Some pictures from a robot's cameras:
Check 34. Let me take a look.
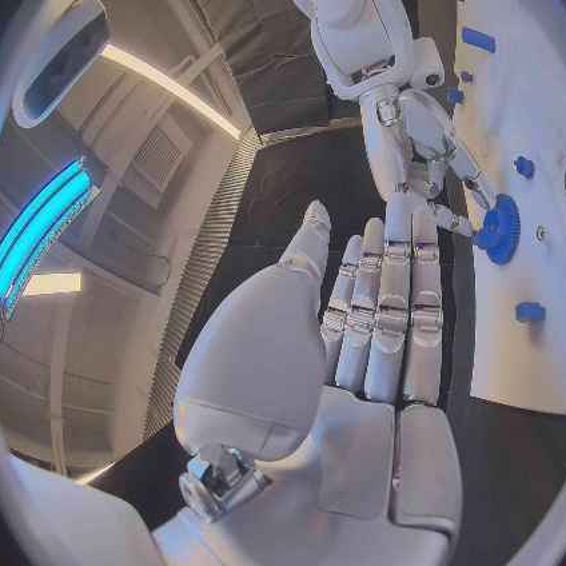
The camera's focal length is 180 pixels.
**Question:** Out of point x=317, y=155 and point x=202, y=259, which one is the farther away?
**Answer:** In this photo, of point x=317, y=155 and point x=202, y=259, the more distant one is point x=202, y=259.

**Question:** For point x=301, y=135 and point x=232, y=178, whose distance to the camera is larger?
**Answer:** Of point x=301, y=135 and point x=232, y=178, the one sitting further away is point x=232, y=178.

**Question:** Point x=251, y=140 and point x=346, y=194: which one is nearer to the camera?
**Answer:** Of point x=346, y=194 and point x=251, y=140, the one nearer the lens is point x=346, y=194.

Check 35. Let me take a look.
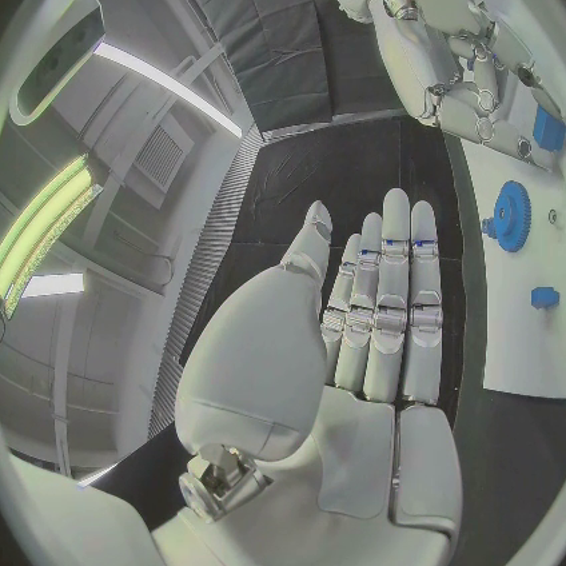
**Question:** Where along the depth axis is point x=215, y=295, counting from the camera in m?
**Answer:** The depth of point x=215, y=295 is 1.157 metres.

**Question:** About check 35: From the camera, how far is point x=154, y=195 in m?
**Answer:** The distance between the lens and point x=154, y=195 is 1.944 metres.

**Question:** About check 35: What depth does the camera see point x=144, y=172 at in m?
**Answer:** Point x=144, y=172 is at a depth of 1.767 metres.

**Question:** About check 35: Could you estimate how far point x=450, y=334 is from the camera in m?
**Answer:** The z-distance from the camera to point x=450, y=334 is 0.498 metres.

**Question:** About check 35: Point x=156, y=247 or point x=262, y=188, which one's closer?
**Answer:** Between point x=262, y=188 and point x=156, y=247, the one that comes first in depth is point x=262, y=188.

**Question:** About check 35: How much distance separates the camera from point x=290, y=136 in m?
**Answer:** Point x=290, y=136 lies at roughly 1.237 metres from the camera.

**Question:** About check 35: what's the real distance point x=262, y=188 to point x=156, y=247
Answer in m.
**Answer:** The actual distance between point x=262, y=188 and point x=156, y=247 is close to 1.672 metres.

